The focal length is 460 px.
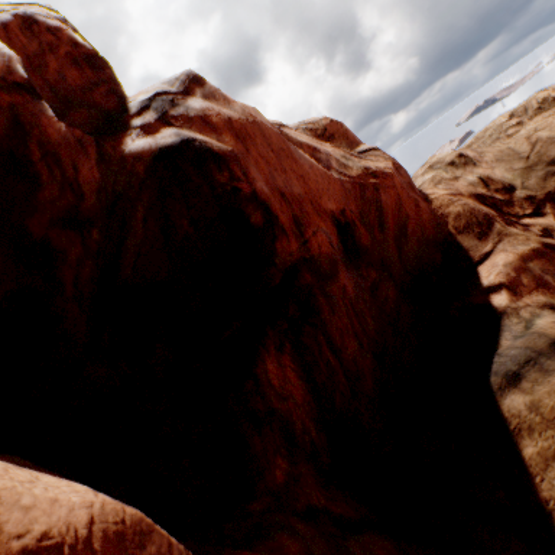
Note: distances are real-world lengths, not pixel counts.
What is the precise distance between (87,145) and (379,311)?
5.41 meters

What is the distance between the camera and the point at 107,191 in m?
5.91

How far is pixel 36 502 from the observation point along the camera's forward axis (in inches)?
91.6

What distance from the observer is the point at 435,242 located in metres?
10.2

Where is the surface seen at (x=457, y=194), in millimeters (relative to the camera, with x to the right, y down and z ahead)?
(4751, -2133, 11946)

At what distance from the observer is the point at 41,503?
2.33 meters

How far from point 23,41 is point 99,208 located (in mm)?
3147

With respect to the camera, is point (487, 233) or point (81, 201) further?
point (487, 233)

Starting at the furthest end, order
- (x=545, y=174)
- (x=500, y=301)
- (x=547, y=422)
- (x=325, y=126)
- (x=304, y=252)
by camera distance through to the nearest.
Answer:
(x=325, y=126), (x=545, y=174), (x=500, y=301), (x=304, y=252), (x=547, y=422)

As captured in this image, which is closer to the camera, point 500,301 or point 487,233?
point 500,301

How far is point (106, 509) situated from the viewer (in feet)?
8.18

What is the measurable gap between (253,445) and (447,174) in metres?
12.3

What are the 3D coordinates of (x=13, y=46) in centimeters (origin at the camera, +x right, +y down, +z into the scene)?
(-352, -308, 693)

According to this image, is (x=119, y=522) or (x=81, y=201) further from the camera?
(x=81, y=201)

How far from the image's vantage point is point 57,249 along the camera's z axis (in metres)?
5.52

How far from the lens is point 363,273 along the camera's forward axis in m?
8.56

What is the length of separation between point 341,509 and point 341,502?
139 millimetres

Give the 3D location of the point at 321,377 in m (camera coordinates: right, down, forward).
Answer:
(0.61, 1.36, 6.06)

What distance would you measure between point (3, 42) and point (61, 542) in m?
6.88

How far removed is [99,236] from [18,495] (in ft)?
12.7

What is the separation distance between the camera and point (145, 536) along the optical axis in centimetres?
249

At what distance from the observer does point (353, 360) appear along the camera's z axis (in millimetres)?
7003

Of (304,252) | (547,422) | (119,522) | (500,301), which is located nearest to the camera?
(119,522)
